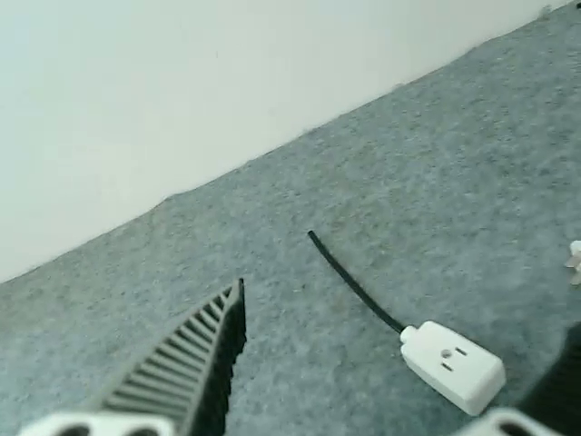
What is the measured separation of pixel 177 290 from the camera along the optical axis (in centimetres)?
38.1

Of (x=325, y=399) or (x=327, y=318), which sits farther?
(x=327, y=318)

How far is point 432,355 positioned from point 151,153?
37.0cm

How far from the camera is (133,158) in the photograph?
469 mm

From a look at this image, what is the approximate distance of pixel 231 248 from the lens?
0.396m

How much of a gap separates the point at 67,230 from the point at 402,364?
0.420 metres

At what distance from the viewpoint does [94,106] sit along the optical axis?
42.9cm

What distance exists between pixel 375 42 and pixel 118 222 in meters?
0.371

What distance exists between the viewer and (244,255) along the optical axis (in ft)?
1.253

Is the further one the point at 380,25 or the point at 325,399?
the point at 380,25

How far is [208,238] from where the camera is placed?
1.381 feet

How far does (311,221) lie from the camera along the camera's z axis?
0.382m

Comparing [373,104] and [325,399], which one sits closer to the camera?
[325,399]

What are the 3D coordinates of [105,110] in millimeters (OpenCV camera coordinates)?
(-192, -114, 433)

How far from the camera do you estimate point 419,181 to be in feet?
1.202

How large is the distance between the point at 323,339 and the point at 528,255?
14.9cm

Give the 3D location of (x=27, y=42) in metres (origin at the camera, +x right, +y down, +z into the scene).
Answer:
(-0.245, -0.166, 0.384)

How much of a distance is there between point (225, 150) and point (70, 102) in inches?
6.59

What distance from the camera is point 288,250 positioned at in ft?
1.199

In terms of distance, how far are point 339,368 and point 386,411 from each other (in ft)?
0.129

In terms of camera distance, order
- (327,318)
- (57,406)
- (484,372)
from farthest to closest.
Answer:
(57,406) > (327,318) > (484,372)

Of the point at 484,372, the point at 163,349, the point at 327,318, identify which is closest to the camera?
the point at 163,349

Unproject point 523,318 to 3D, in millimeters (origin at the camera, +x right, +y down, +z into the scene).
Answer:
(141, 60, 247)
